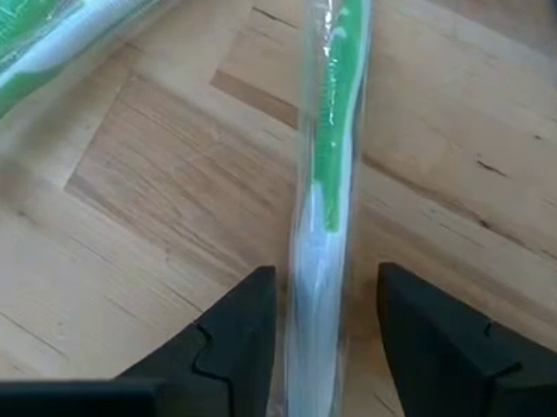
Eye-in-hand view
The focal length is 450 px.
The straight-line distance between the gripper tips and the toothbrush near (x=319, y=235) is 0.5 inches.
